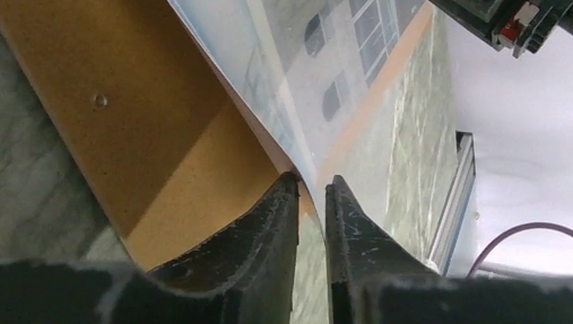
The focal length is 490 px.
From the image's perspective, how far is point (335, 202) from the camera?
0.114 metres

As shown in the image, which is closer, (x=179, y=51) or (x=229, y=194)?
(x=179, y=51)

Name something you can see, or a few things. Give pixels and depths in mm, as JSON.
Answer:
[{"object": "brown backing board", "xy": [80, 54], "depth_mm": 127}]

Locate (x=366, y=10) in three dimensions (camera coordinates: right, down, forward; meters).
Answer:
(0.045, -0.085, 0.267)

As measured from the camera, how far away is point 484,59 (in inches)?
19.63

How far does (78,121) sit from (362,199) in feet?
0.690

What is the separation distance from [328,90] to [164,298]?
21.3 cm

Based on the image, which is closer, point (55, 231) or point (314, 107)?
point (55, 231)

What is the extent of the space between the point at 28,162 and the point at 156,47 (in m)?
0.047

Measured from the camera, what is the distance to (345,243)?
90mm

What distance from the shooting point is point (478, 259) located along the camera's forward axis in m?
0.719

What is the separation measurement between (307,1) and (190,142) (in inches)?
3.69

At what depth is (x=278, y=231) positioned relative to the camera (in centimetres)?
10.0

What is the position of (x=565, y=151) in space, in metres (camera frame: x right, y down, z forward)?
(0.325, -0.011, 0.539)

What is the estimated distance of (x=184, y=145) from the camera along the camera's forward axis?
0.162 m

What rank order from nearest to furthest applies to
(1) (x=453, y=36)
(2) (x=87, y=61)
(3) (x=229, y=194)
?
(2) (x=87, y=61), (3) (x=229, y=194), (1) (x=453, y=36)

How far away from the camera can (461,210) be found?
57.5 centimetres

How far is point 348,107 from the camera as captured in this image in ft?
0.877
